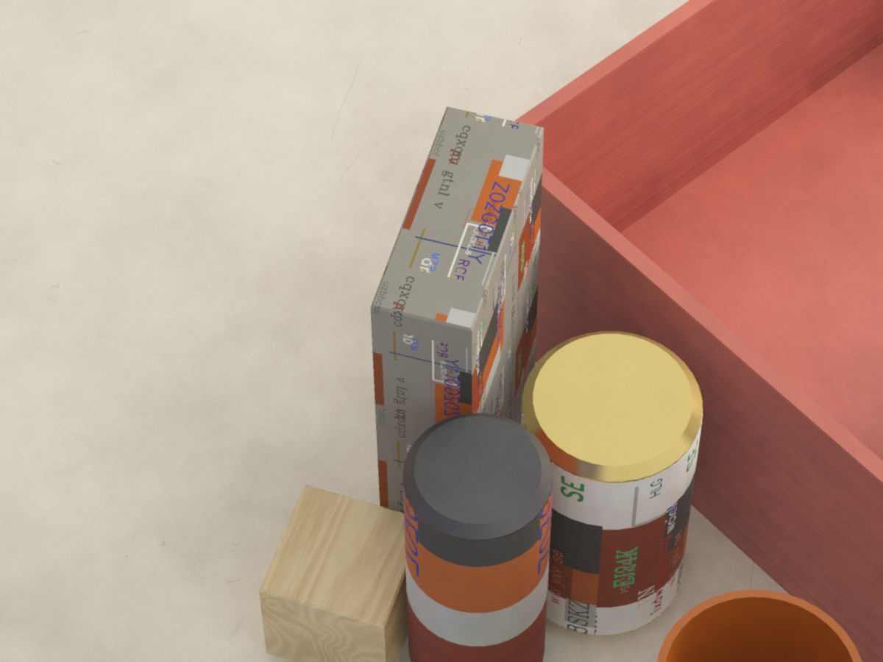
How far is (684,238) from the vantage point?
1.190 m

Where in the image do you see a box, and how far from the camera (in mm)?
(458,288), 955 mm

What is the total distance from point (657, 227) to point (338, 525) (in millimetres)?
228

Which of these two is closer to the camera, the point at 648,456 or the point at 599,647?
the point at 648,456

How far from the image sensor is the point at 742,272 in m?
1.179

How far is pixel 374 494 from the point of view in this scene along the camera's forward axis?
1119 mm

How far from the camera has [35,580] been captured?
1.097 meters

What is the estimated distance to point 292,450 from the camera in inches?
44.55

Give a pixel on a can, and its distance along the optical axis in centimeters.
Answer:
[477, 541], 95.6 centimeters

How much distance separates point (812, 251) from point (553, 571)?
8.66 inches

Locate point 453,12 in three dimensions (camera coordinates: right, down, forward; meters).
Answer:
(0.006, -0.147, 1.270)

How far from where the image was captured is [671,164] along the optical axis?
1.183 metres

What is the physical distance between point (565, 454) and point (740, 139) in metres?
0.277

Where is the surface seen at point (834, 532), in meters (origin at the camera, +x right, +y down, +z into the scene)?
(0.147, 0.075, 1.030)

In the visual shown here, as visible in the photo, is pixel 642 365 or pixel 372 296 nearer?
pixel 642 365

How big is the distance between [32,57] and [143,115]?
0.208ft

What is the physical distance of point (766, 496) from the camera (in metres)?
1.058

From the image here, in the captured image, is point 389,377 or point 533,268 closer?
point 389,377

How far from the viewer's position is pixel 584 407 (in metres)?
0.996
